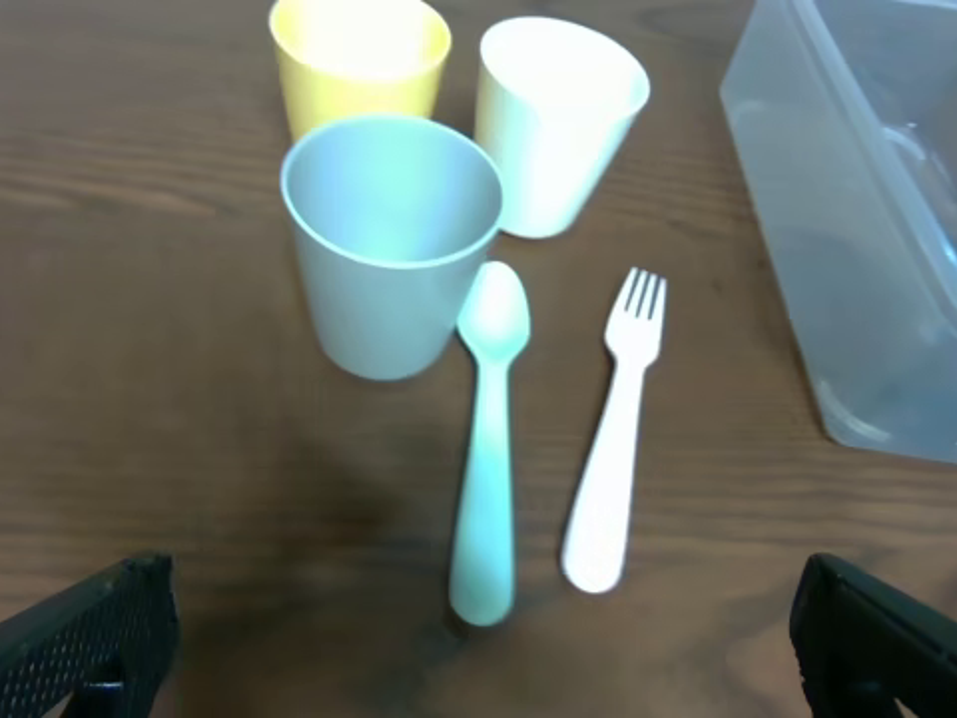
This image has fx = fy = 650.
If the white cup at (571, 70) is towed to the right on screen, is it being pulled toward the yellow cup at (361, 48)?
no
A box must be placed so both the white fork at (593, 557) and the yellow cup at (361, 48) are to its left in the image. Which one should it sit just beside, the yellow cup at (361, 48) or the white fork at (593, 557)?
the white fork
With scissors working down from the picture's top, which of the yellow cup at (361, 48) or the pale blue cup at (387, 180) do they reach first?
the yellow cup
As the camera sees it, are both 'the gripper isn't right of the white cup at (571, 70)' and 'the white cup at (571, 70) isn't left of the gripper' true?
yes
